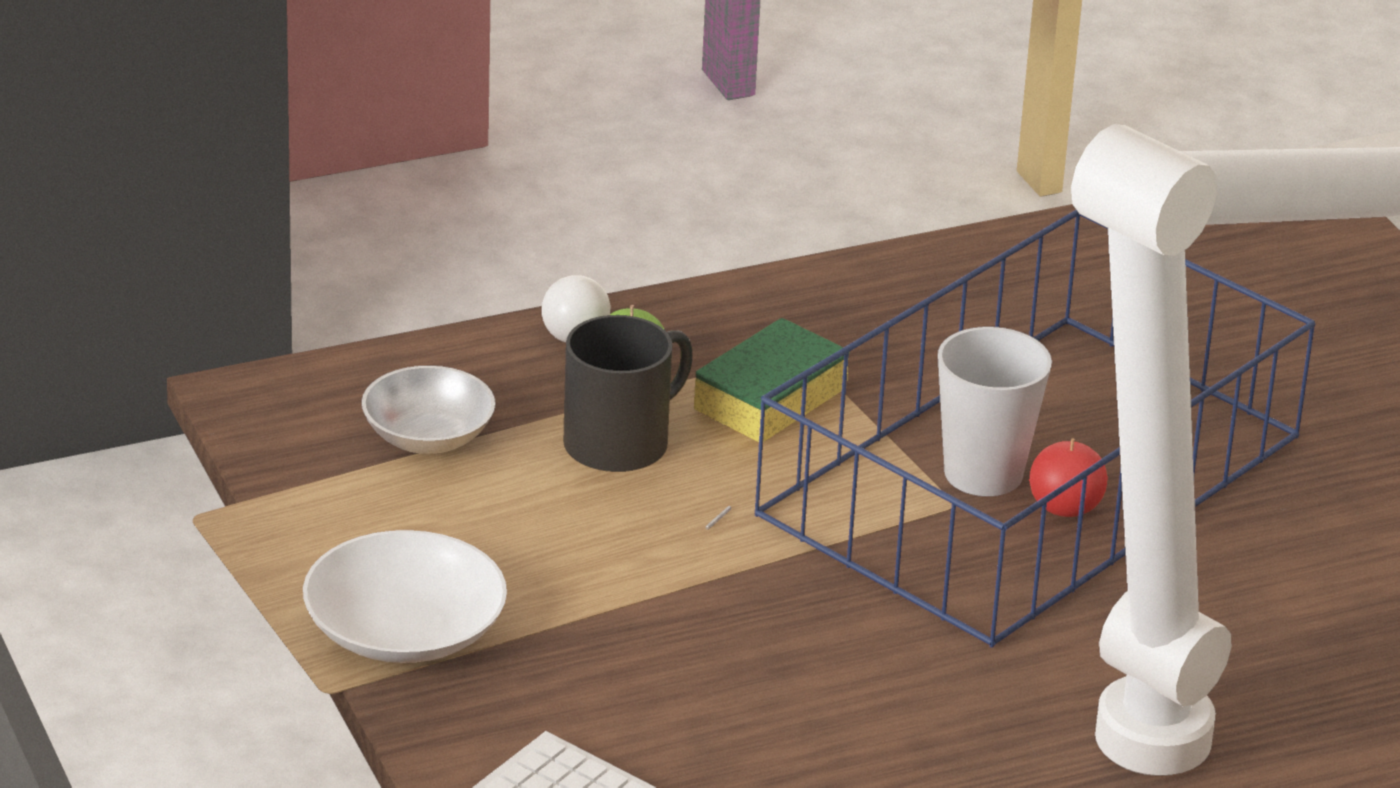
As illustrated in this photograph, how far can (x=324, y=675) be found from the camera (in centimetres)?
313.1

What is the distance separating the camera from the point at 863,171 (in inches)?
214.93

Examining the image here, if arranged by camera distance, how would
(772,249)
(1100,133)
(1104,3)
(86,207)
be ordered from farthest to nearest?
1. (1104,3)
2. (772,249)
3. (86,207)
4. (1100,133)

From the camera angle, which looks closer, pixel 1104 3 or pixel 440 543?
pixel 440 543

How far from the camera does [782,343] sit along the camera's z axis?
3.458m

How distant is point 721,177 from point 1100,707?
241.3cm

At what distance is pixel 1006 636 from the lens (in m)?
3.200

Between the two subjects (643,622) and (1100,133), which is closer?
(1100,133)

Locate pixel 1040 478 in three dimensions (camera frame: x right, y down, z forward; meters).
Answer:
(0.266, 0.066, 3.312)

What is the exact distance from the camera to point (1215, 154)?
9.227 feet

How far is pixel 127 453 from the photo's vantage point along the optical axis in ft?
15.975

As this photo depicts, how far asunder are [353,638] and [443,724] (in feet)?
0.382

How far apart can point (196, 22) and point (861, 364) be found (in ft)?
4.434

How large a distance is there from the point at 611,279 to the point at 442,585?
6.654ft

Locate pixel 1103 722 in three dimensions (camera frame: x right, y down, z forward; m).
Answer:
(0.293, 0.238, 3.079)

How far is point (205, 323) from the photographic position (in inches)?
190.14

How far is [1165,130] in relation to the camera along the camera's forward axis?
557.8cm

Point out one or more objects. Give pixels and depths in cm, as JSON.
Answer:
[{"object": "cup", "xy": [990, 406], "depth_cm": 329.5}, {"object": "sponge", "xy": [763, 372], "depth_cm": 342.1}]
